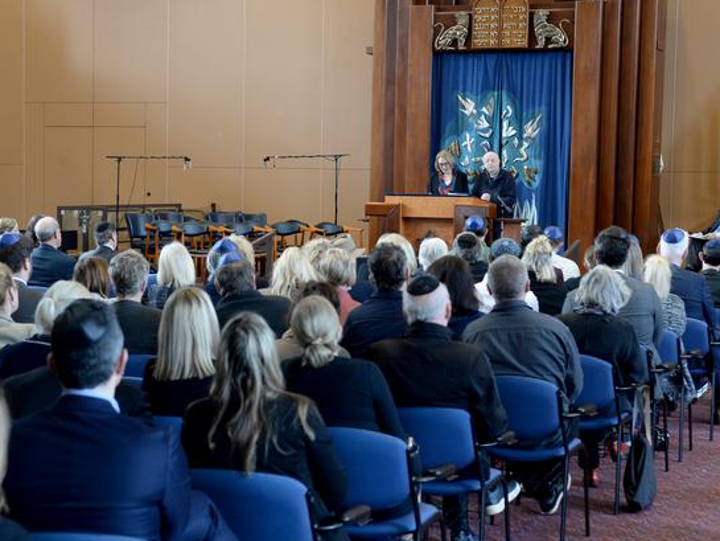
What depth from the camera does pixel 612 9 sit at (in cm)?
1320

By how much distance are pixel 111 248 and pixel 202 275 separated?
19.7ft

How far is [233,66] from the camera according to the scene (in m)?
16.5

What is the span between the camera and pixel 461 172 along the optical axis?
12.9m

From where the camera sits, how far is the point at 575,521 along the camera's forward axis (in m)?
4.99

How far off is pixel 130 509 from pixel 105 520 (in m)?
0.06

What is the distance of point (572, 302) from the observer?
579 centimetres

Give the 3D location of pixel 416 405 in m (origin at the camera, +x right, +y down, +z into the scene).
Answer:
(0.21, 0.50, 3.98)

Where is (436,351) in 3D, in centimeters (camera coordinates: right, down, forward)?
(29, 30, 397)

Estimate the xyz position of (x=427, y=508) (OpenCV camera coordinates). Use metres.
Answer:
(0.23, 0.80, 3.60)

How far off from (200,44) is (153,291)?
35.4ft

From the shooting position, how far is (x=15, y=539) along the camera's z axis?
6.07ft

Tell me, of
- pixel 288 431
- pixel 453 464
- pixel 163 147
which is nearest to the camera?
pixel 288 431

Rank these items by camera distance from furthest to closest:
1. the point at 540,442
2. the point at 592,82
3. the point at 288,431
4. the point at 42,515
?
the point at 592,82 → the point at 540,442 → the point at 288,431 → the point at 42,515

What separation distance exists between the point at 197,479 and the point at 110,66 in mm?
15084

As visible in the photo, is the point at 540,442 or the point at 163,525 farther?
the point at 540,442

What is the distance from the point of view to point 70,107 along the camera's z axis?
17385 mm

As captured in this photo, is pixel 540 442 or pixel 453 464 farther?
pixel 540 442

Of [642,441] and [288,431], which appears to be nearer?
[288,431]

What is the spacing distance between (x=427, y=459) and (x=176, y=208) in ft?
42.9

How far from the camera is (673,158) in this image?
14418mm

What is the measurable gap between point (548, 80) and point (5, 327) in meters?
10.4

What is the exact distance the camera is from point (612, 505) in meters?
5.28
